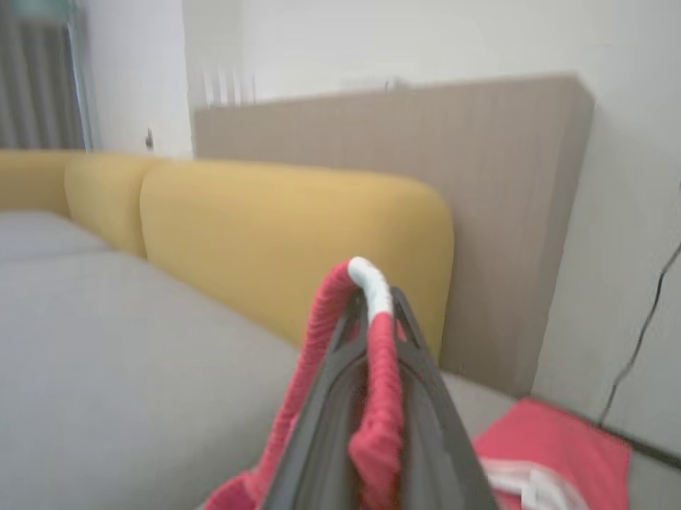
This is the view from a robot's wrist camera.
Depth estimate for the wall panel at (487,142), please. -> 72.1 cm
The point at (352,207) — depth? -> 66.7 cm
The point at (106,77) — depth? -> 232.1 cm
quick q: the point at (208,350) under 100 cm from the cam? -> yes
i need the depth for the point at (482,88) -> 69.9 cm
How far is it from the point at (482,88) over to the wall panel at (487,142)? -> 10.7 cm
